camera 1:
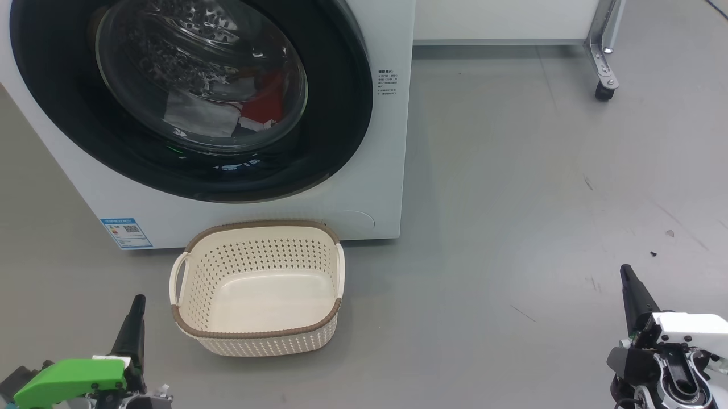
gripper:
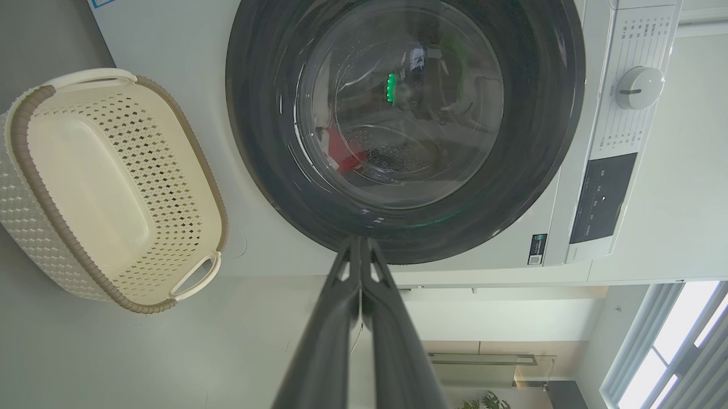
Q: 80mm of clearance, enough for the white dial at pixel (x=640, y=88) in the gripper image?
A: Yes
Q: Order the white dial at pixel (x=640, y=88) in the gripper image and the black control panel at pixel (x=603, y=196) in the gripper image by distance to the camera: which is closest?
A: The white dial
